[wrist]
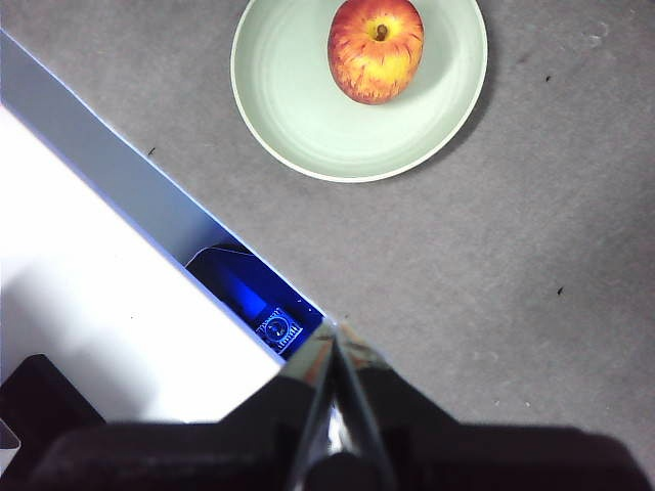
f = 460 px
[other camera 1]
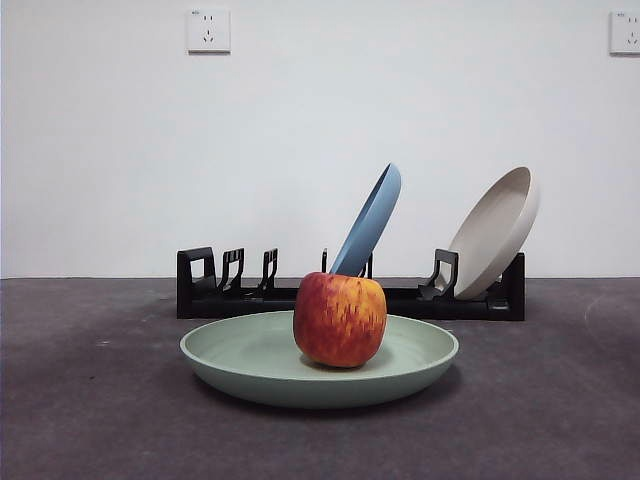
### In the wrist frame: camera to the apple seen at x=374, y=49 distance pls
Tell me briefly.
Around 0.311 metres.

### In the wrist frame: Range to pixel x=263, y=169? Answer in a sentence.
Pixel x=263, y=169 sits about 0.388 metres away.

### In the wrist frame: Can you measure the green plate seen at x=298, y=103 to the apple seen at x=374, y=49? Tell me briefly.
About 0.097 metres.

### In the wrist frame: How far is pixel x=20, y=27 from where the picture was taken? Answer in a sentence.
It's roughly 0.434 metres from the lens.

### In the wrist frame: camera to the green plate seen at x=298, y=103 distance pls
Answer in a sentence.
The depth is 0.389 metres.

